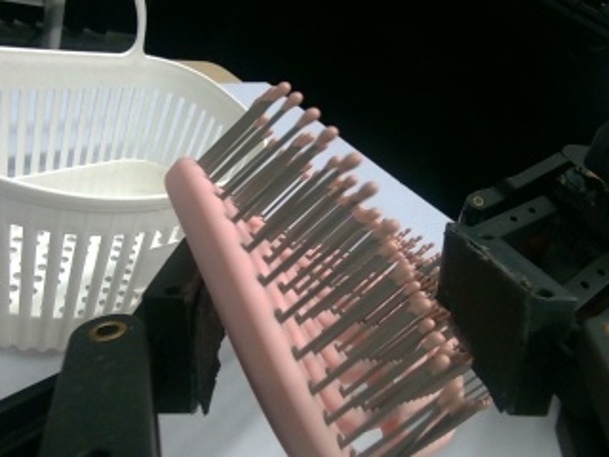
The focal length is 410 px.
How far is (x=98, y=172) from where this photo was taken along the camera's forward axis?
0.258 meters

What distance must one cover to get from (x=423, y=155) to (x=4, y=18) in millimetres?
1801

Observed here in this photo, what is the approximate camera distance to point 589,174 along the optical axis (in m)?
0.185

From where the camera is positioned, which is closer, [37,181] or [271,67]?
[37,181]

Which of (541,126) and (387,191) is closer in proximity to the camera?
(387,191)

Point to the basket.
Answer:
[19,237]

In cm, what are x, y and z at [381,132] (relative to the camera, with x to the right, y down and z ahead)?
(25.3, -31.5, 135.9)

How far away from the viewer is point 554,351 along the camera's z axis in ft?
0.238

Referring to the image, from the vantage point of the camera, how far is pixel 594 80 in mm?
1038

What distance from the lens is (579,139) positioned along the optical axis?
42.99 inches

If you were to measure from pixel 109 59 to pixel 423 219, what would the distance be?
37.5cm

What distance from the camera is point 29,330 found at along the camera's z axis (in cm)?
17.4

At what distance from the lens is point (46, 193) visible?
129 millimetres

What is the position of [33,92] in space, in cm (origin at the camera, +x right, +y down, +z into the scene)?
(-13.2, -6.6, 19.9)

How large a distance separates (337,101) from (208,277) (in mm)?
1424

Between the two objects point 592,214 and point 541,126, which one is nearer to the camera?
point 592,214

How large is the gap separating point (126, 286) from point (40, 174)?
0.104 m

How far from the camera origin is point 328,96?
1435 mm
